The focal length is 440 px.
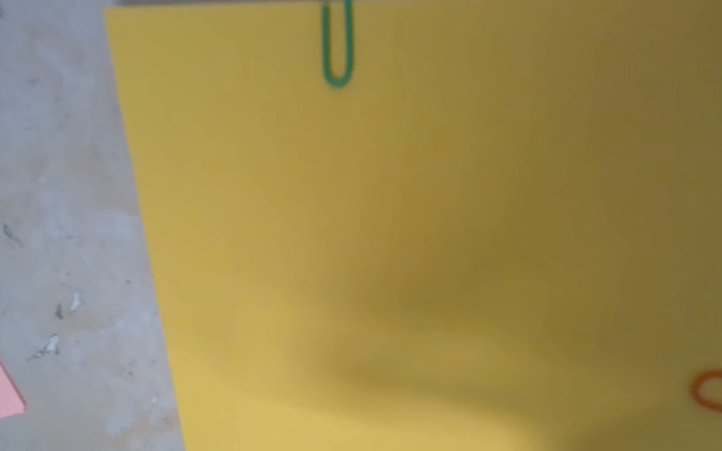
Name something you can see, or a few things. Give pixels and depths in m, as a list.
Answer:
- yellow sheet [434, 234]: 0.094 m
- green paperclip [334, 22]: 0.092 m

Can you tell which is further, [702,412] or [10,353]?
[10,353]

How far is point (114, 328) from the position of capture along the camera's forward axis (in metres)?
0.130

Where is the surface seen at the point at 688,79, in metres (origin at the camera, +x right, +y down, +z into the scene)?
(0.053, -0.021, 0.075)

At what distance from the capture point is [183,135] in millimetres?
108

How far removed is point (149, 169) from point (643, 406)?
12.3 centimetres

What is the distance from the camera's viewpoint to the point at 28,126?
121 mm

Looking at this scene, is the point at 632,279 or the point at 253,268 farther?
the point at 253,268

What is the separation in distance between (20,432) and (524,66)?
198 millimetres

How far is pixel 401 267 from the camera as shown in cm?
9.8

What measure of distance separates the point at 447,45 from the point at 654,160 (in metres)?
0.041

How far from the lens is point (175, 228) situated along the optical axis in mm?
115

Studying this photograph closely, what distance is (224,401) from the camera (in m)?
0.123

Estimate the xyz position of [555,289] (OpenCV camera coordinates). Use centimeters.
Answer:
(4.0, 1.3, 8.8)

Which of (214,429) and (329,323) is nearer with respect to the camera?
(329,323)

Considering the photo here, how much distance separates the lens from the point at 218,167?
0.350 ft

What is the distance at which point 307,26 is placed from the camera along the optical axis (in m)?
0.094

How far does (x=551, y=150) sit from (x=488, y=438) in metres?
0.062
